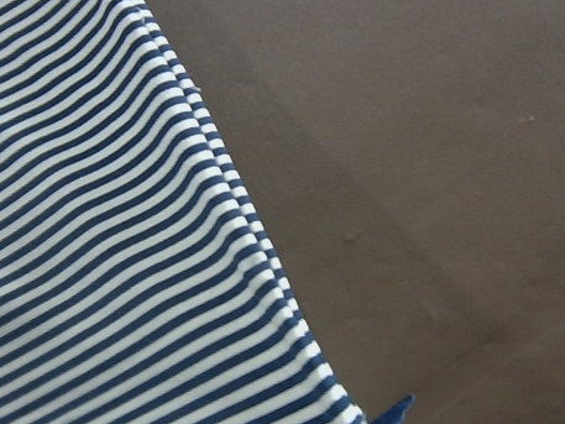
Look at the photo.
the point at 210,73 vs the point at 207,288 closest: the point at 207,288
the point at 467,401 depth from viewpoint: 19.0 cm
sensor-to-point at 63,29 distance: 21.5 cm
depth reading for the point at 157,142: 19.5 cm
